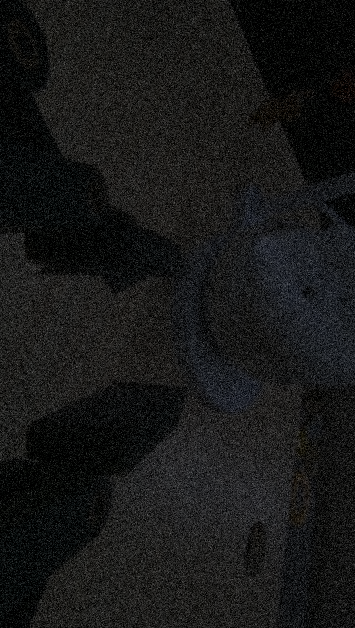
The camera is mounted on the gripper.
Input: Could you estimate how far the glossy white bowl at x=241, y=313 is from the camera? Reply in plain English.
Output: 0.251 m or so.
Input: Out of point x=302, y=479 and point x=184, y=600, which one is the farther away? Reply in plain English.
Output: It would be point x=302, y=479.
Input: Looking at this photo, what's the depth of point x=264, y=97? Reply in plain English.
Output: 0.497 m from the camera.
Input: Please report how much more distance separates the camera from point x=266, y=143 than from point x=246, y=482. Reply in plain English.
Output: Point x=266, y=143 is 0.113 m farther back.
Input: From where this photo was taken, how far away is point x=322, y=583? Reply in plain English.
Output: 1.356 m from the camera.
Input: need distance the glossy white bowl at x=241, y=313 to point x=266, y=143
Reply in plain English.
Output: Around 0.340 m.
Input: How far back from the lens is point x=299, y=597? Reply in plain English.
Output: 1.873 m or so.
